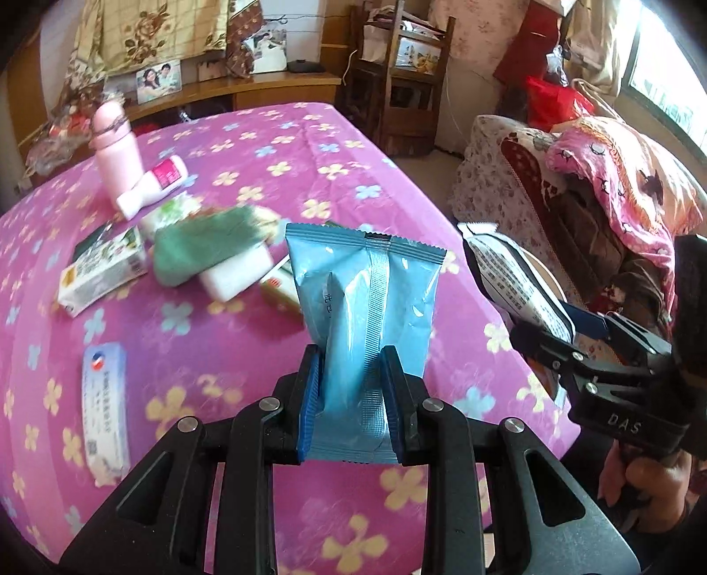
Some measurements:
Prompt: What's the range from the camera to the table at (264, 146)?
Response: 0.423 m

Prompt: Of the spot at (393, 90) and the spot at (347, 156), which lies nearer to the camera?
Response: the spot at (347, 156)

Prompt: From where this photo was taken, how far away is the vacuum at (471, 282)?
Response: I don't see a vacuum.

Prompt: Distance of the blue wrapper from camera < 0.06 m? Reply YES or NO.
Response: NO

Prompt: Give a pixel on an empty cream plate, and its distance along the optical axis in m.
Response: I can't see the empty cream plate here.

